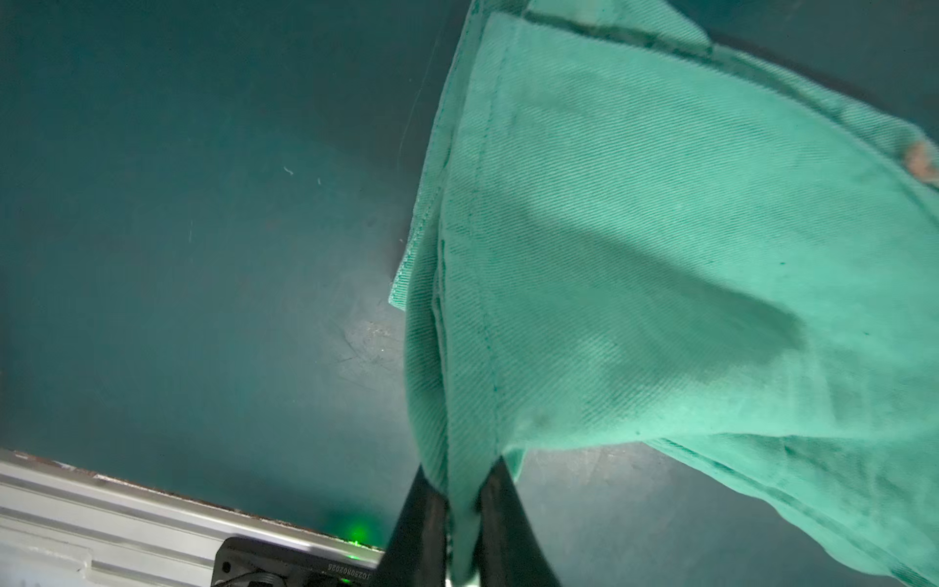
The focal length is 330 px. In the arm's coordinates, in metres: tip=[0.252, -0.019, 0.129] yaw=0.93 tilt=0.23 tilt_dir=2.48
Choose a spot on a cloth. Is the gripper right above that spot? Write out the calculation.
Cloth: pixel (670, 272)
Going straight down, the gripper lands at: (467, 473)
Gap right in the picture ≈ 0.108 m
Gap up in the picture ≈ 0.038 m
Picture right, in the arm's axes = (cos(yaw), sin(yaw)) = (cos(0.93), sin(0.93)) = (0.598, 0.802)
Picture up, in the arm's axes = (-sin(yaw), cos(yaw)) = (-0.802, 0.598)
Move = gap right × picture right + gap up × picture up = 0.108 × (0.598, 0.802) + 0.038 × (-0.802, 0.598) = (0.034, 0.109) m
New position = tip + move = (0.252, -0.019) + (0.034, 0.109) = (0.286, 0.090) m
Distance to move = √(0.034² + 0.109²) = 0.114 m
Lined up (within 0.02 m)? 0.114 ≥ 0.02, so no
